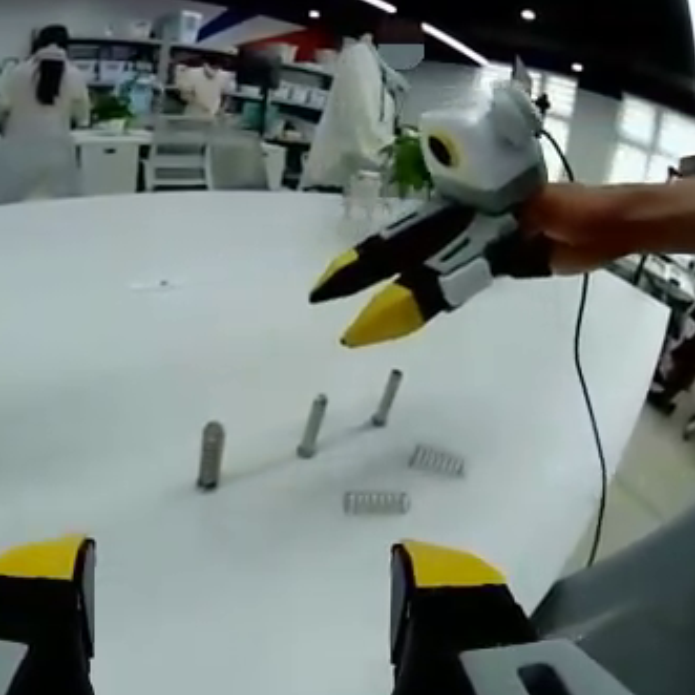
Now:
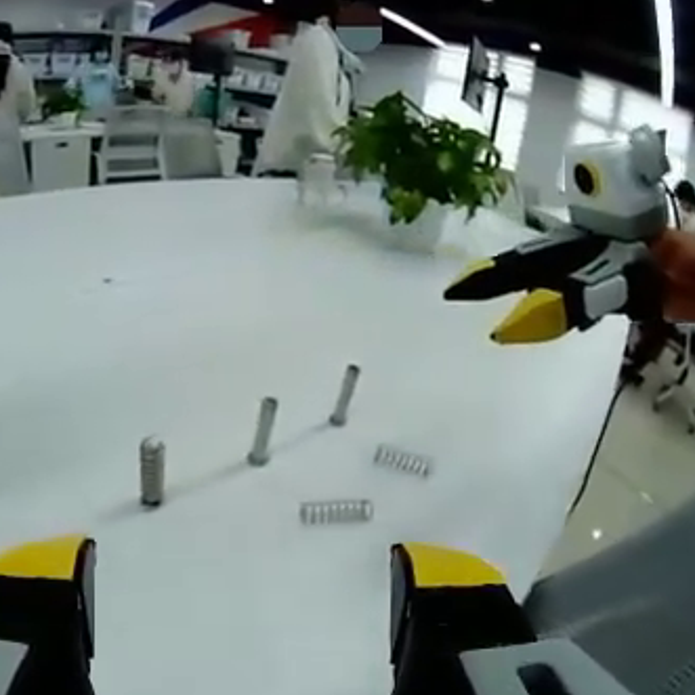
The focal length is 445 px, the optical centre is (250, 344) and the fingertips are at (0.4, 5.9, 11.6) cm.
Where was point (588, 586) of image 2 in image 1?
[601, 584]
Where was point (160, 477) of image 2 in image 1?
[218, 462]
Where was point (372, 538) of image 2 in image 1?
[403, 531]
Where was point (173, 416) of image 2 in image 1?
[225, 410]
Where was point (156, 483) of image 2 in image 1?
[214, 467]
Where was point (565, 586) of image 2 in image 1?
[577, 589]
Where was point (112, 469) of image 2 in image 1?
[164, 456]
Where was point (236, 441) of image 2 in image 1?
[286, 435]
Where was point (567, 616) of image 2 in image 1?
[576, 618]
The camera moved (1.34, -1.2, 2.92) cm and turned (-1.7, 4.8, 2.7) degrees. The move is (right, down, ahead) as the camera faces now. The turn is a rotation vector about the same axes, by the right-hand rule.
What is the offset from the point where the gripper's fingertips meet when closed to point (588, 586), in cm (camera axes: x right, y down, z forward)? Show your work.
In image 1: (601, 584)
Lens distortion: too large to triangulate
Estimated depth ~ 20.2 cm
Right of the camera ~ 22.9 cm
Down from the camera ~ 16.4 cm
Offset = (right, down, depth) - fingertips = (22.9, 16.4, 20.2) - (0.4, 5.9, 11.6) = (22.5, 10.5, 8.6) cm
Between the fingers? no
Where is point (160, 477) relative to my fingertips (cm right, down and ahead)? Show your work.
In image 1: (218, 462)
Lens distortion: too large to triangulate
Estimated depth ~ 27.6 cm
Right of the camera ~ -5.9 cm
Down from the camera ~ 8.6 cm
Offset = (right, down, depth) - fingertips = (-5.9, 8.6, 27.6) - (0.4, 5.9, 11.6) = (-6.3, 2.7, 16.0) cm
Between the fingers? no
